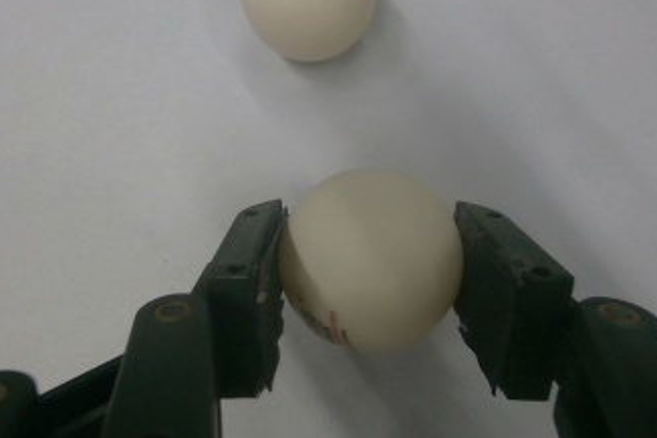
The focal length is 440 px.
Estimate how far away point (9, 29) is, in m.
0.148
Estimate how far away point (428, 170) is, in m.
0.140
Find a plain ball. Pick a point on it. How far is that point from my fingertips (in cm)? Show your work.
Where the fingertips would meet: at (358, 238), depth: about 11.2 cm
Plain ball: at (307, 7), depth: about 11.5 cm
Forward = object depth - fingertip depth = 11.5 - 11.2 = 0.3 cm
Right of the fingertips: about -1.3 cm
Down from the fingertips: about -6.1 cm
Straight-line distance = sqrt(forward^2 + right^2 + down^2) = sqrt(0.3^2 + (-1.3)^2 + (-6.1)^2) = 6.2 cm
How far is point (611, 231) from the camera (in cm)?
13.7
